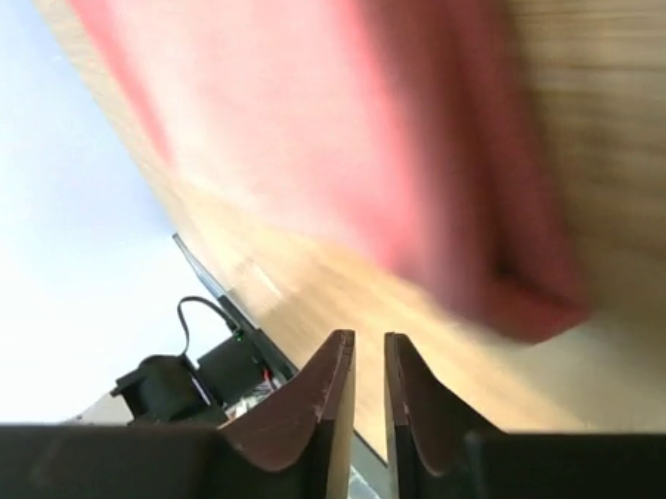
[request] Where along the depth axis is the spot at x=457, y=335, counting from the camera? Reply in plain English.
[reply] As far as I can tell, the spot at x=457, y=335 is 15.8 cm from the camera.
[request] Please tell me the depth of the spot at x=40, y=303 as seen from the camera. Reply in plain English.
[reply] The spot at x=40, y=303 has a depth from the camera of 82.4 cm.
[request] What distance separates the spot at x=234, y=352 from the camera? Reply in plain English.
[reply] The distance from the camera to the spot at x=234, y=352 is 61.8 cm.
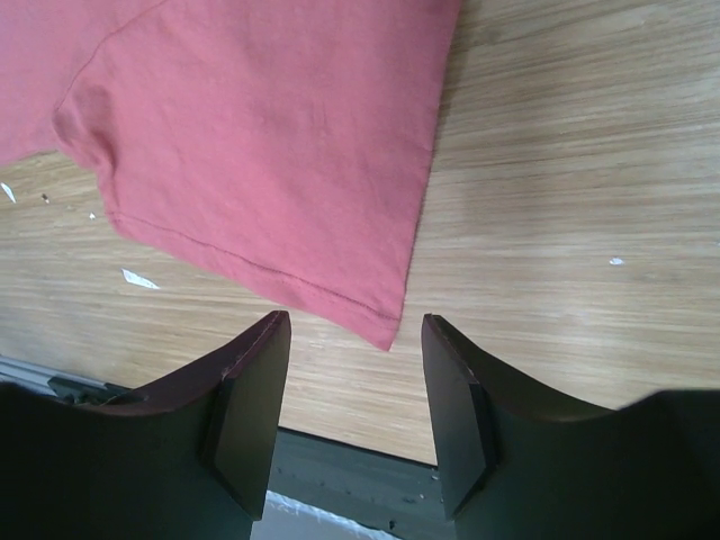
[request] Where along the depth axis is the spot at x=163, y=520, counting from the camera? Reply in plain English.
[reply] As far as I can tell, the spot at x=163, y=520 is 6.4 cm from the camera.
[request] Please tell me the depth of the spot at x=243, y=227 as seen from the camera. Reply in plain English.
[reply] The spot at x=243, y=227 has a depth from the camera of 24.0 cm.
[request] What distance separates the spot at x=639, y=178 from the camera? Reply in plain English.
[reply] The distance from the camera to the spot at x=639, y=178 is 14.2 cm.
